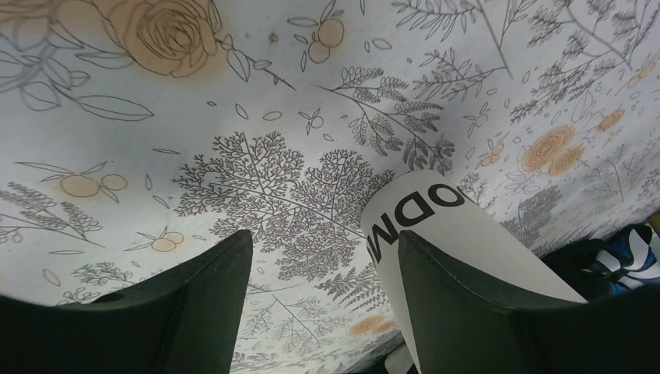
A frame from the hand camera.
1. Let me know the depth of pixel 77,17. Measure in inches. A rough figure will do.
3 in
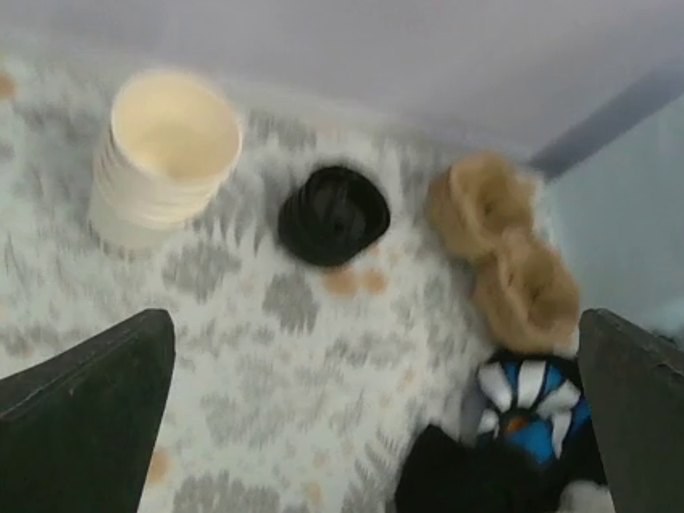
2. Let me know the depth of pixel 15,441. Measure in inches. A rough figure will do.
4 in
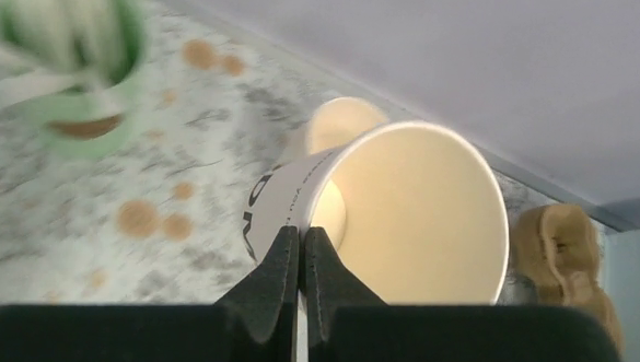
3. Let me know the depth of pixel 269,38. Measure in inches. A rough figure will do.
23 in
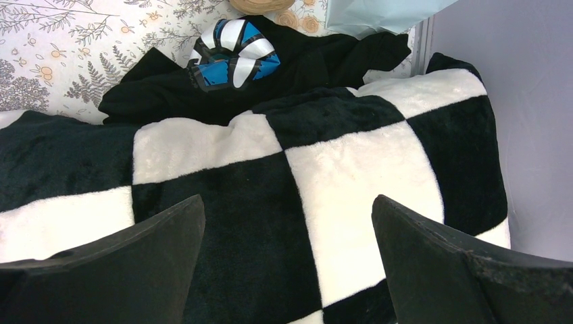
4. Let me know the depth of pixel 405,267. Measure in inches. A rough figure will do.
4 in
